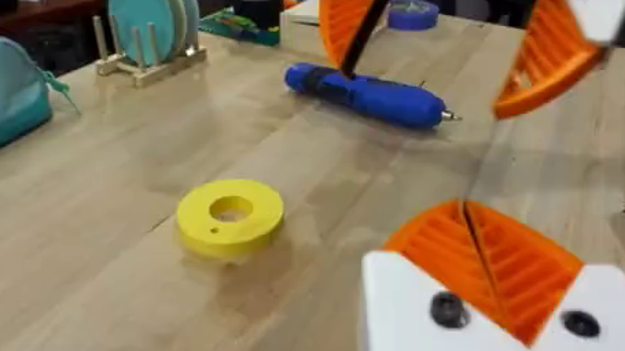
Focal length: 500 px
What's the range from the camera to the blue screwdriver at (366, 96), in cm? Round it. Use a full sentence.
In camera coordinates, the blue screwdriver at (366, 96) has a depth of 58 cm.
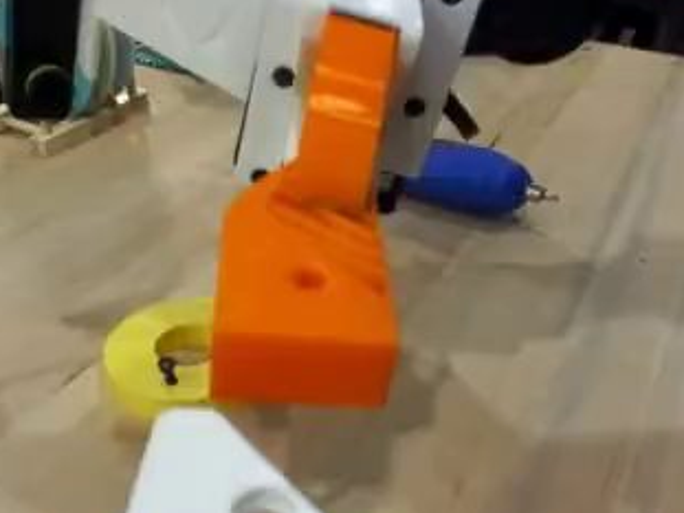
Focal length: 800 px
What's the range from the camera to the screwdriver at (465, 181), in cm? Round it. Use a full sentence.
In camera coordinates, the screwdriver at (465, 181) has a depth of 57 cm.
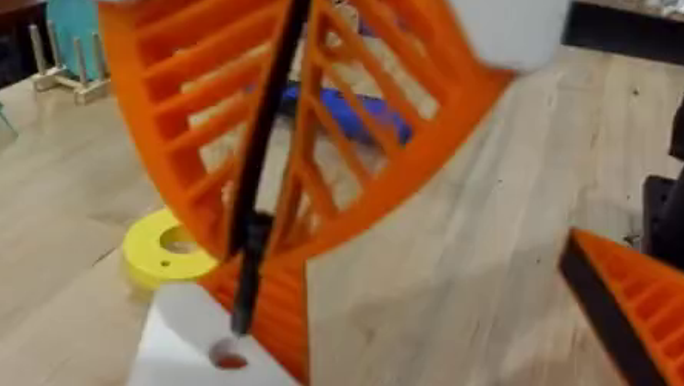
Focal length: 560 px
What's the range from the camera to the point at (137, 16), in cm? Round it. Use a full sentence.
In camera coordinates, the point at (137, 16) has a depth of 14 cm.
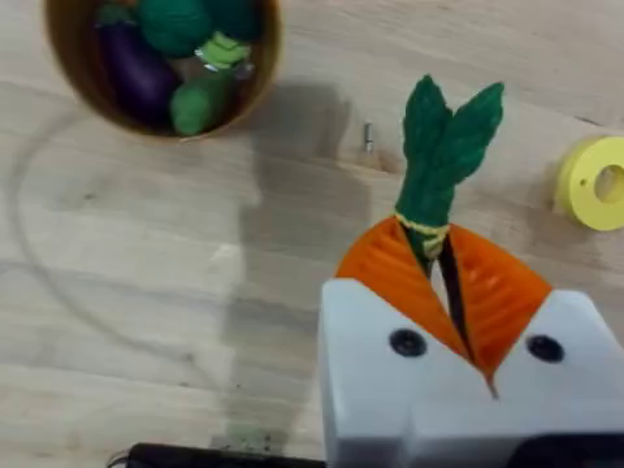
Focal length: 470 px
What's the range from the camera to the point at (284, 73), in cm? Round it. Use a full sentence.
In camera coordinates, the point at (284, 73) has a depth of 40 cm.
